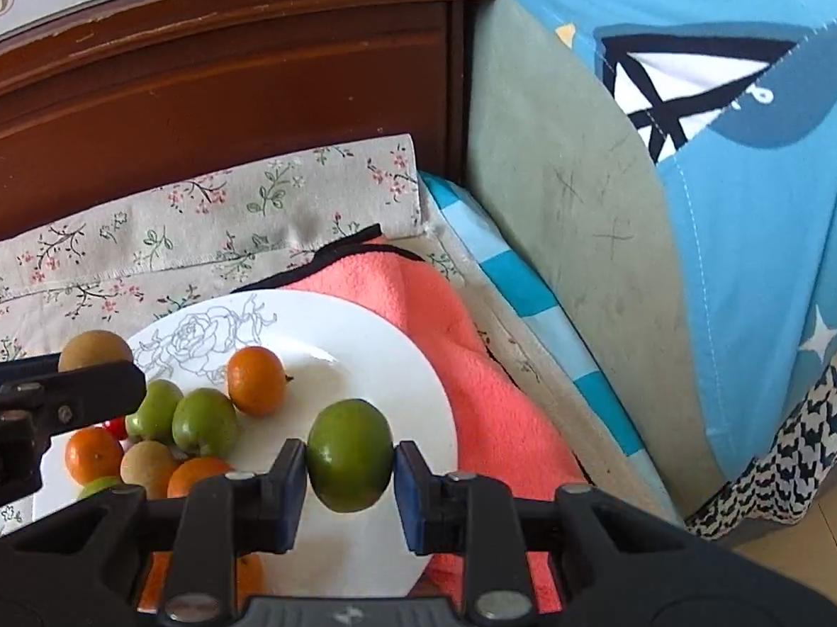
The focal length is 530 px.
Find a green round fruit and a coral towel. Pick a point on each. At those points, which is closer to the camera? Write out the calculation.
Green round fruit: pixel (350, 454), depth ≈ 13.3 cm
Coral towel: pixel (467, 376), depth ≈ 24.0 cm
Compare the depths: 13.3 < 24.0
Closer to the camera: green round fruit
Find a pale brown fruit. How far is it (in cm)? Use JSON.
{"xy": [149, 465], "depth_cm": 21.0}
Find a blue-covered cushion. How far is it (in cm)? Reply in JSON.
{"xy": [709, 150], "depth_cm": 15.7}
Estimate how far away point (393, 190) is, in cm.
37.6
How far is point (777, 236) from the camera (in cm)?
13.5
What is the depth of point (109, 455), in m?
0.22
